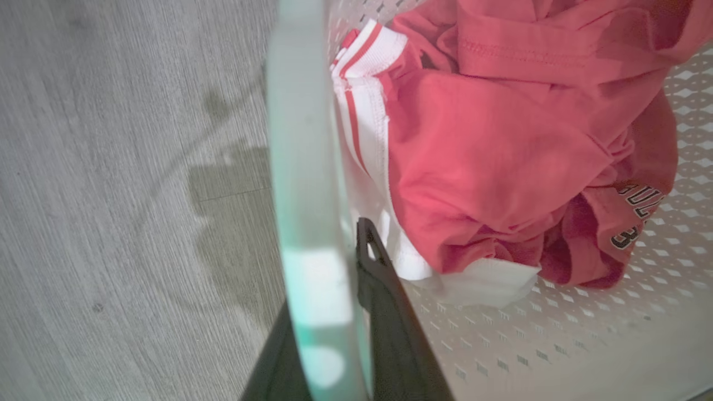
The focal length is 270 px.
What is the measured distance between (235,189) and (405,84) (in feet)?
0.63

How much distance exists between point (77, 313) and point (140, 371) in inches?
3.44

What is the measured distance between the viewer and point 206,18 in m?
0.23

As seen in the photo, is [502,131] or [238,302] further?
[238,302]

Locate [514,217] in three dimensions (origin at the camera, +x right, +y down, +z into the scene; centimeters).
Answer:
(9.4, 1.5, 16.2)

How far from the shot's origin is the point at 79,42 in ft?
0.73

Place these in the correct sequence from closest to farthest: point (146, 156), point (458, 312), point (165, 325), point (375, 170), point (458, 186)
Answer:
point (375, 170) → point (458, 186) → point (458, 312) → point (146, 156) → point (165, 325)

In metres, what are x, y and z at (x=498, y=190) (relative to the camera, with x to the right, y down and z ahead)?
(0.082, -0.001, 0.156)

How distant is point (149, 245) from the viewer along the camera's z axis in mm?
255

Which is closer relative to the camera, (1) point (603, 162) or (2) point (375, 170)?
(2) point (375, 170)

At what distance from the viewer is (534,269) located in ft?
0.58

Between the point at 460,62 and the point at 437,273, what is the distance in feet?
0.41

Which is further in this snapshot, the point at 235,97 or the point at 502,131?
the point at 235,97

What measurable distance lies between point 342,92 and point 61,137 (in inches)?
10.89

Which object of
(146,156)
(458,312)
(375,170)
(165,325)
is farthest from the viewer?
(165,325)

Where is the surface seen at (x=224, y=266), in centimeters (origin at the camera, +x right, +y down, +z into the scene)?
(-13.0, 7.3, 27.0)

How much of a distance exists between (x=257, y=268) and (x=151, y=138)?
0.15m

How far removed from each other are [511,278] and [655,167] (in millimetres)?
133

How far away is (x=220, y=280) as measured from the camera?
0.892ft

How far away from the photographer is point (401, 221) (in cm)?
14.6

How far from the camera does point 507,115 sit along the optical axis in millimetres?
146

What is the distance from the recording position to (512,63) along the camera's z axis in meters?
0.14

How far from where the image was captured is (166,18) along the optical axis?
0.23 meters
